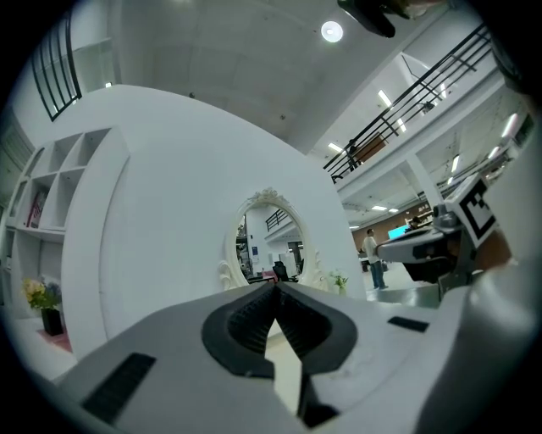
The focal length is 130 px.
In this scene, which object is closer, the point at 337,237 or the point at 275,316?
the point at 275,316

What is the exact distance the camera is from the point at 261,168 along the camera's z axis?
974 mm

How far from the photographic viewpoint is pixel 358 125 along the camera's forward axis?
3.67 meters

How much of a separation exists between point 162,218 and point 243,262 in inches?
19.75

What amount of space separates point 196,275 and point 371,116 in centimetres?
620.5

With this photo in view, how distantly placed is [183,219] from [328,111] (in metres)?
5.31

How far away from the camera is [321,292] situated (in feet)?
0.27

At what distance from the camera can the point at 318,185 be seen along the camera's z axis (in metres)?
1.22

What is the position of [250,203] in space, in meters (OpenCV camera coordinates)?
(-0.131, -0.083, 0.745)

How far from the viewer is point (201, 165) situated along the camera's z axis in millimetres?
767

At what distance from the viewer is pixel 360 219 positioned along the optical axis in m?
6.07

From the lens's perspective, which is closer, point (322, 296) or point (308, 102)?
point (322, 296)

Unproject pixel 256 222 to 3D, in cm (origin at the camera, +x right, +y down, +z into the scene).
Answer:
(-9.8, 3.3, 77.1)

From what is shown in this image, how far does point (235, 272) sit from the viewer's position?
57.1 centimetres

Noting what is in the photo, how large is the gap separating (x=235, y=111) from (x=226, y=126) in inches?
148.51

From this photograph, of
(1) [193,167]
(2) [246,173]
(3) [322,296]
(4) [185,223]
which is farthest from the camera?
(2) [246,173]

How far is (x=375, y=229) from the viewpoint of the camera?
20.730ft

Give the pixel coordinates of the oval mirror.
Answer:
(267, 242)
